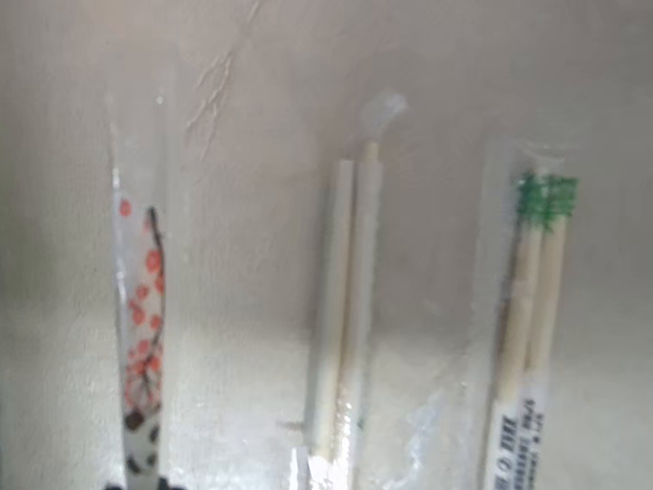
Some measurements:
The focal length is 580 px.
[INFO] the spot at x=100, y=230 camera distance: 15.6 cm
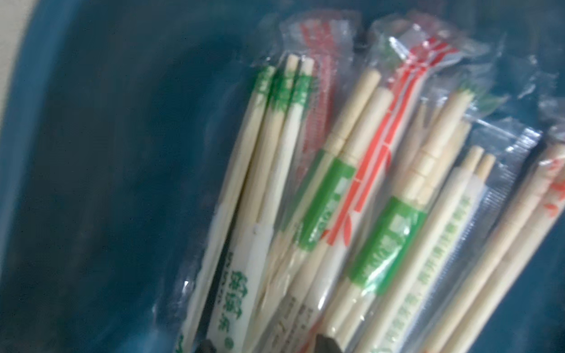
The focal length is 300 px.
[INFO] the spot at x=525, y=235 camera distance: 10.1 cm
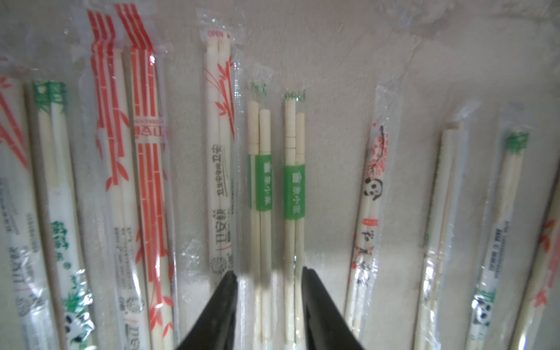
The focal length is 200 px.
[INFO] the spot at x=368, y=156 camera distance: 10.7 cm
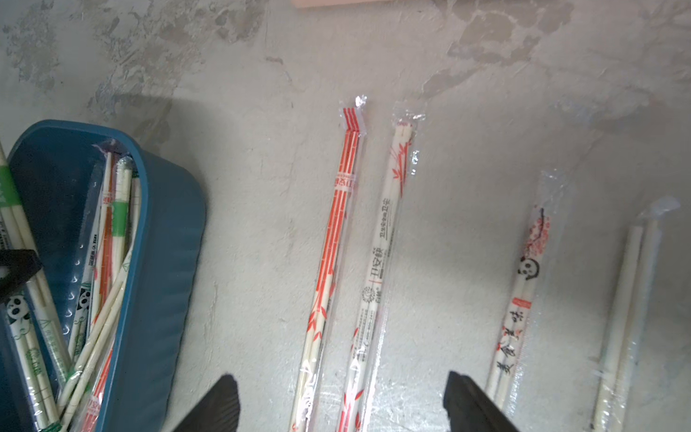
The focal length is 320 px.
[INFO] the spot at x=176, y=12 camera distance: 30.0 cm
